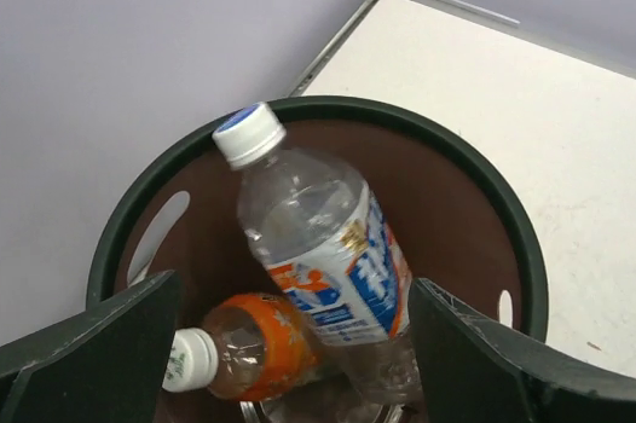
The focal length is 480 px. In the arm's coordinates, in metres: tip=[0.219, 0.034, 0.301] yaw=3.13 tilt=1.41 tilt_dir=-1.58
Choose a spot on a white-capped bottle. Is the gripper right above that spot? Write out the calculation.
White-capped bottle: at (314, 226)
Spot straight below the gripper: (314, 419)
Error right in the picture: about 0.005 m
Error up in the picture: about 0.045 m
Picture right, in the arm's axes = (cos(yaw), sin(yaw)) = (cos(3.13), sin(3.13)) = (-1.000, 0.012)
Picture up, in the arm's axes = (-sin(yaw), cos(yaw)) = (-0.012, -1.000)
Move = error right * picture right + error up * picture up = 0.005 * (-1.000, 0.012) + 0.045 * (-0.012, -1.000) = (-0.006, -0.045) m
Target = tip + move = (0.219, 0.034) + (-0.006, -0.045) = (0.213, -0.011) m
Length of the move = sqrt((-0.006)^2 + (-0.045)^2) = 0.045 m
Lined up (within 0.02 m)? 0.045 >= 0.02, so no
